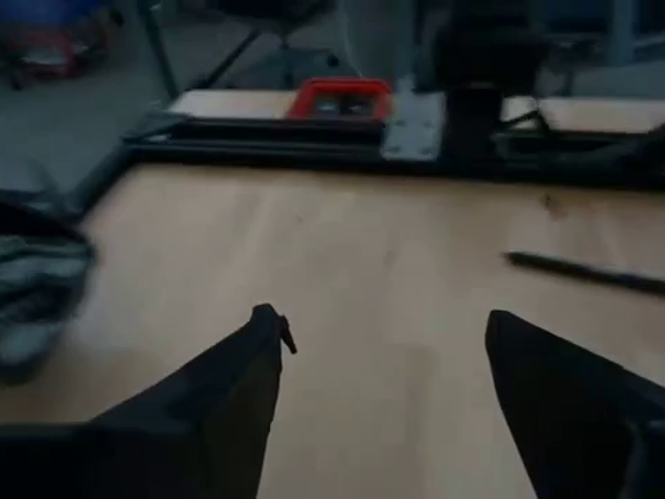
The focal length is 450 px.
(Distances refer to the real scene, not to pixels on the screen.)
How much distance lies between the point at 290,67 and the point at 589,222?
2.50 meters

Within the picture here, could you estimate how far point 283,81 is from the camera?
251.5 cm

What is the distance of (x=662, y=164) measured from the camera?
0.39 meters

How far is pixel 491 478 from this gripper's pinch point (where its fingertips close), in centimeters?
18.4

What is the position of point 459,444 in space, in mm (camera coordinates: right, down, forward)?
(73, 112, 255)

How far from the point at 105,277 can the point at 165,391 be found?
0.36 meters

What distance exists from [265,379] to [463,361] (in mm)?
233

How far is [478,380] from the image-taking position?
282mm

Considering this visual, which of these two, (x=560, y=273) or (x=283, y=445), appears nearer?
(x=283, y=445)

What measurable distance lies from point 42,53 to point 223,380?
11.801ft

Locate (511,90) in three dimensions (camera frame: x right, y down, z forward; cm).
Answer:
(15.2, -13.4, 37.5)

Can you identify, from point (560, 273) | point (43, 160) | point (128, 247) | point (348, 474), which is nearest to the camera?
point (348, 474)

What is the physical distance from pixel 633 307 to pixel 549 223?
0.10 metres

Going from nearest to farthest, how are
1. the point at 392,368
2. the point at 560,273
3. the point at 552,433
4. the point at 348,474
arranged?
the point at 552,433 → the point at 348,474 → the point at 392,368 → the point at 560,273

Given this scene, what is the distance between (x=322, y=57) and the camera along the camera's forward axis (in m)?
2.66

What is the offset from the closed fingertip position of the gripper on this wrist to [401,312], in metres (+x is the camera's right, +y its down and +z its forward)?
(0.038, 0.026, 0.218)

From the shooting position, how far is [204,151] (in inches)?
19.00

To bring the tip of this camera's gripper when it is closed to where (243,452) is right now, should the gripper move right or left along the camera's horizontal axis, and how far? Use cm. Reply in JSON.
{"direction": "left", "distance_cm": 2.7}

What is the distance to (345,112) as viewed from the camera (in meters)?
0.54

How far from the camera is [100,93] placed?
2666 millimetres

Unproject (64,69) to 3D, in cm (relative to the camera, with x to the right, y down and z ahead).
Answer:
(-173.0, -115.8, 290.8)

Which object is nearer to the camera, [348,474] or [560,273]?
[348,474]

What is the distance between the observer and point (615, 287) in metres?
0.33

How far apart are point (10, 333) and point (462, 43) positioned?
36.2 cm

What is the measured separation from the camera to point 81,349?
0.33 metres

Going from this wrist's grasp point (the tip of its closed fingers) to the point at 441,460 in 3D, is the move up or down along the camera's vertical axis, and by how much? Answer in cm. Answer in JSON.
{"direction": "down", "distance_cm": 10.0}

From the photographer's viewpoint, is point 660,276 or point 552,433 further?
point 660,276
